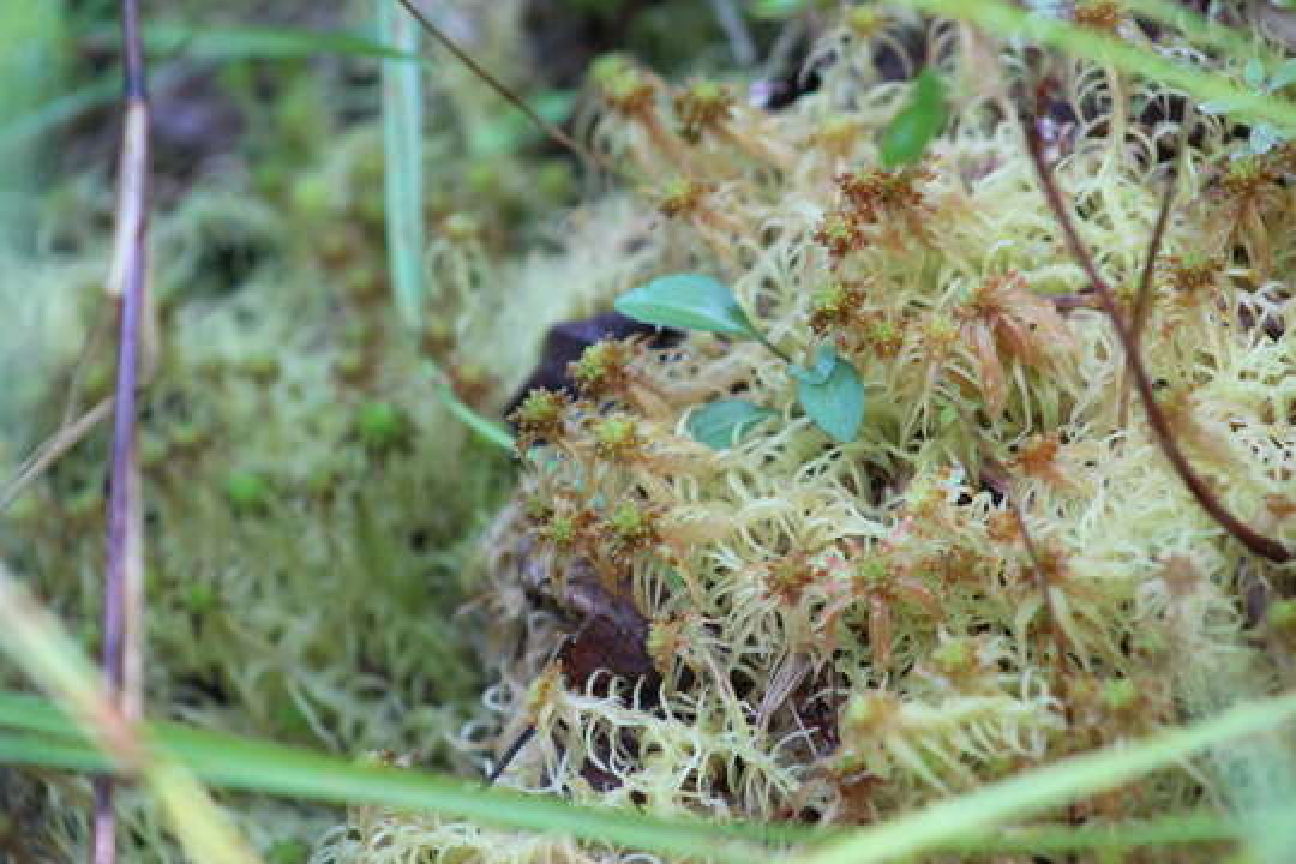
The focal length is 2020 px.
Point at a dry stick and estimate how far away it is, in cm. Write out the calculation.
Pixel: (1138, 370)
Endpoints: (1023, 126), (1278, 562)
Span in pixels = √((1278 - 1023)² + (562 - 126)²) = 505 px
Actual span ≈ 5.7 cm
Depth = focal length × actual span / span in pixels = 2020 × 5.7 / 505 = 22.8 cm
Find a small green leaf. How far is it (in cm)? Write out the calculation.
Pixel: (687, 306)
Endpoints: (620, 296), (754, 327)
Span in pixels = √((754 - 620)² + (327 - 296)²) = 138 px
Actual span ≈ 1.8 cm
Depth = focal length × actual span / span in pixels = 2020 × 1.8 / 138 = 26.3 cm
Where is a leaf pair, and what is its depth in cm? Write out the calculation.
Pixel: (730, 320)
Endpoints: (634, 289), (858, 433)
Span in pixels = √((858 - 634)² + (433 - 289)²) = 266 px
Actual span ≈ 3.5 cm
Depth = focal length × actual span / span in pixels = 2020 × 3.5 / 266 = 26.6 cm
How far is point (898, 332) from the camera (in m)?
0.256
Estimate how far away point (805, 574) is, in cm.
24.4
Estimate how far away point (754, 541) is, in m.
0.259
